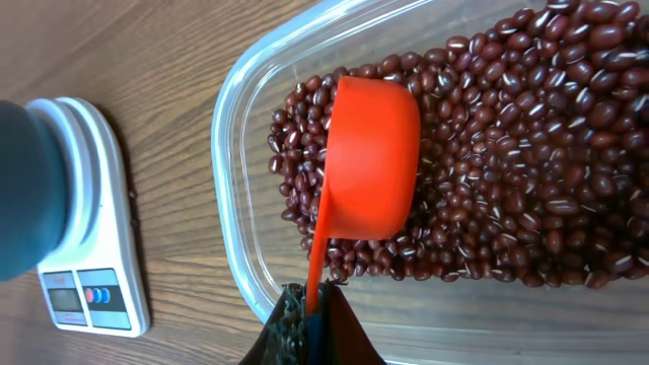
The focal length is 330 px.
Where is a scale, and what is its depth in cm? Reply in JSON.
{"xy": [88, 272], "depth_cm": 28.9}
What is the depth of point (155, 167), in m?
0.270
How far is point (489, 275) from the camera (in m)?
0.123
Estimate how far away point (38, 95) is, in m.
0.373
